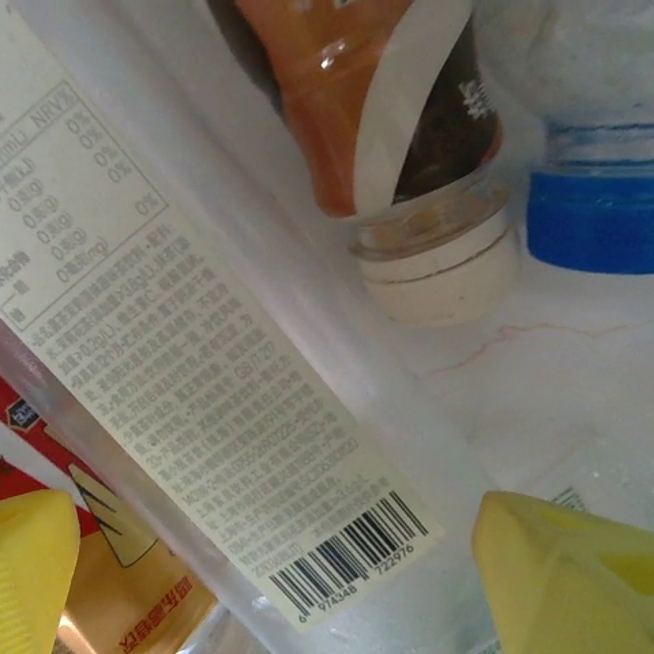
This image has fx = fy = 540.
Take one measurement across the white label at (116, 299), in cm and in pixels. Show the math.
Real size ≈ 3.2 cm
Edge pixels: (48, 364), (193, 229)
Size in pixels = √((193 - 48)² + (364 - 229)²) = 198 px
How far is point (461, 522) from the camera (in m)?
0.154
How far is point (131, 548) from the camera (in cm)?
11.3
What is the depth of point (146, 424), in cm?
8.7
